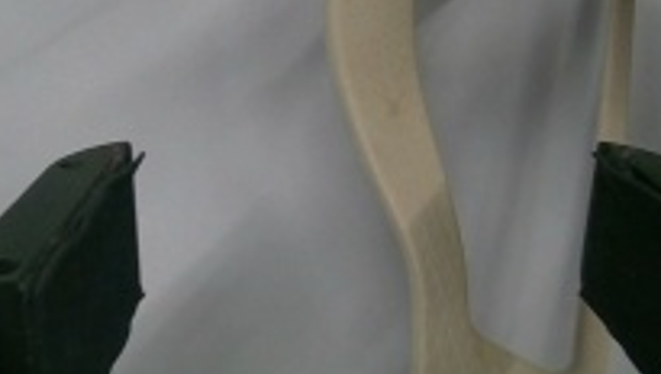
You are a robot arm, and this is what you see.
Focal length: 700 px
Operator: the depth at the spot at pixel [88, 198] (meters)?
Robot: roughly 0.077 meters
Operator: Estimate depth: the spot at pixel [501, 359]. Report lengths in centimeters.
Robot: roughly 13.1 centimeters
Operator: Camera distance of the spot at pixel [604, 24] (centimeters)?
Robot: roughly 18.2 centimeters
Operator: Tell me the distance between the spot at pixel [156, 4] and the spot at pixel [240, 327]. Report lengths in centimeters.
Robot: roughly 8.0 centimeters
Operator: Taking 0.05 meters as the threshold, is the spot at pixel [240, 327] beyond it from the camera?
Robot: yes
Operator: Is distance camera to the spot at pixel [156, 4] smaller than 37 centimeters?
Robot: yes
